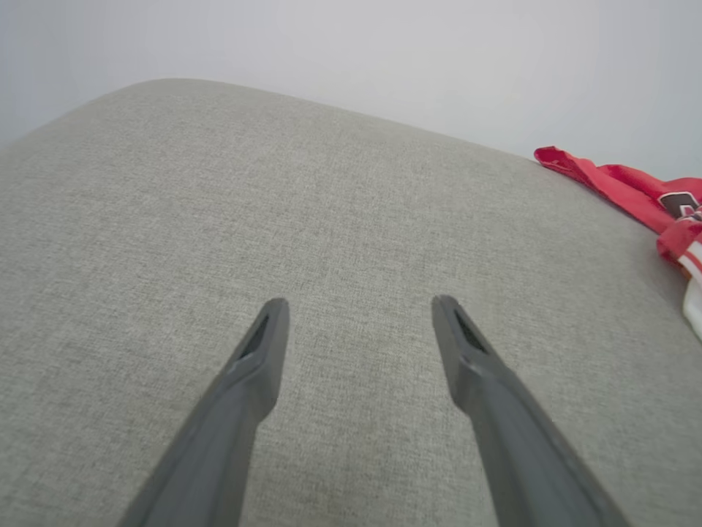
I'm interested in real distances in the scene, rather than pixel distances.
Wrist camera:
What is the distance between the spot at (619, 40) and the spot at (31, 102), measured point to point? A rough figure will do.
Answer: 90 cm.
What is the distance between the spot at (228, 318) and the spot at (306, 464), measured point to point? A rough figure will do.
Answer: 7 cm.
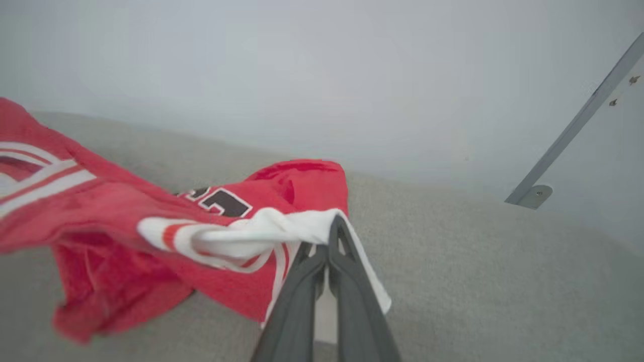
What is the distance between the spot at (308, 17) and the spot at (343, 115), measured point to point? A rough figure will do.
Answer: 16 cm.
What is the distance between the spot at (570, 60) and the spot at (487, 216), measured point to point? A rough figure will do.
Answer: 25 cm.
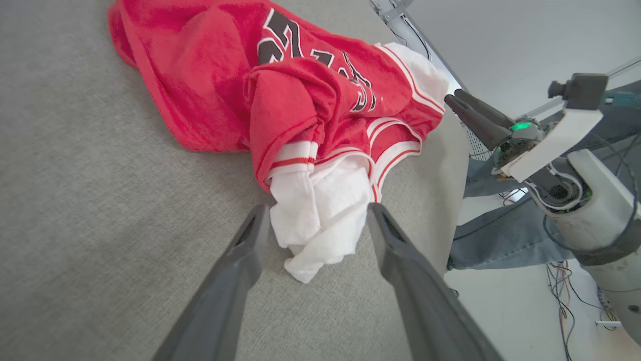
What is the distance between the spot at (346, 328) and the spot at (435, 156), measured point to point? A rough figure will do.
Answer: 27 cm.
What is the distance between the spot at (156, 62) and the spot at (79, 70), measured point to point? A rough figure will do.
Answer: 5 cm.
